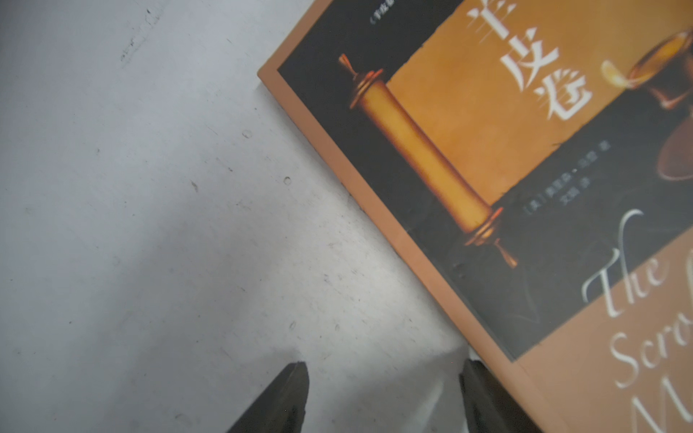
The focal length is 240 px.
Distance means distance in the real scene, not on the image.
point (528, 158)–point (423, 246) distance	0.045 meters
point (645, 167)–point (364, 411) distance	0.126 meters
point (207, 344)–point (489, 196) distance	0.133 meters
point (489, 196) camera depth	0.084 meters
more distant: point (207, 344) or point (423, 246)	Point (207, 344)
